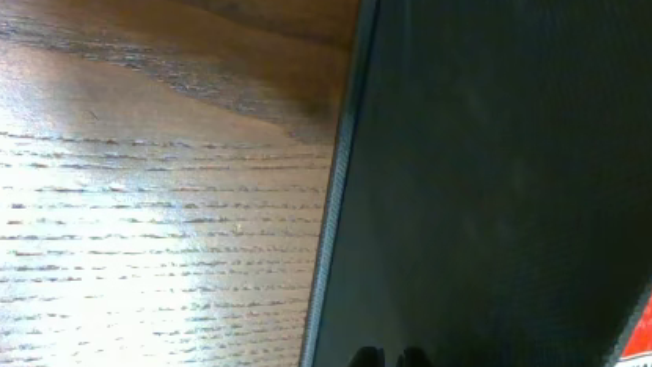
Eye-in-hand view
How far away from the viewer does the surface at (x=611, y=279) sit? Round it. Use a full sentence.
From where the picture was taken, the surface at (x=611, y=279) is about 5 cm away.
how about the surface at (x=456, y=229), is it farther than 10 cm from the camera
no
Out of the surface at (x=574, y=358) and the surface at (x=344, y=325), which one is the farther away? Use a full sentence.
When the surface at (x=574, y=358) and the surface at (x=344, y=325) are compared by camera distance, the farther is the surface at (x=344, y=325).
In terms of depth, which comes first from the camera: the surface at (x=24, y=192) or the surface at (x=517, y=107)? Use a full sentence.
The nearer to the camera, of the surface at (x=24, y=192) and the surface at (x=517, y=107), is the surface at (x=517, y=107).
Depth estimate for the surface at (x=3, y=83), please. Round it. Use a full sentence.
The range from the camera to the surface at (x=3, y=83) is 10 cm.
